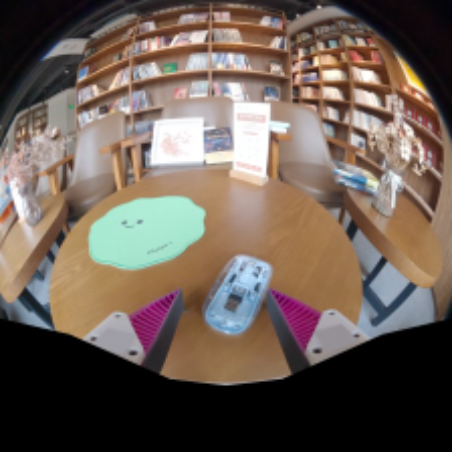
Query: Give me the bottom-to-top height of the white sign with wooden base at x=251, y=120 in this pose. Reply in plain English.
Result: I'd say 20.5 centimeters.
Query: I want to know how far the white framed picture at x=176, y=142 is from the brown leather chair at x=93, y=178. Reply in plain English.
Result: I get 59.0 centimeters.
